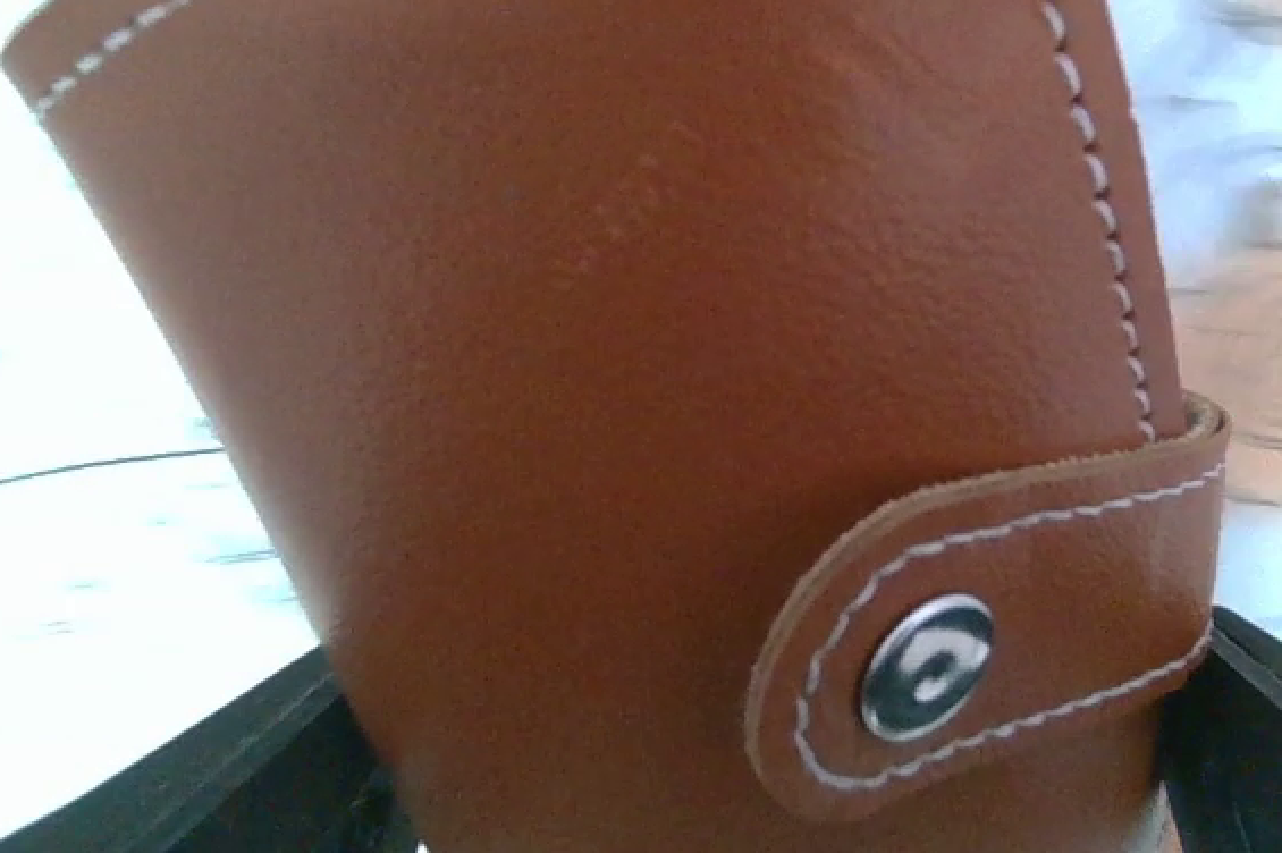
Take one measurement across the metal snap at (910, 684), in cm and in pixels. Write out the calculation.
Real span ~ 1.1 cm
Edges: (868, 727), (987, 608)
Span in the image = sqrt((987 - 868)**2 + (727 - 608)**2) = 168 px
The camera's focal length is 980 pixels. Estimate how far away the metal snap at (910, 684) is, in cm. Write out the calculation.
Depth = focal length * real span / span in the image = 980 * 1.1 / 168 = 6.4 cm
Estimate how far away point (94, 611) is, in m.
0.098
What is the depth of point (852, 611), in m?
0.061
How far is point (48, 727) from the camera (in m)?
0.102
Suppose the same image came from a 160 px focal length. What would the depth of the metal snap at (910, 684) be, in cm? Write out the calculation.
Depth = focal length * real span / span in the image = 160 * 1.1 / 168 = 1.0 cm
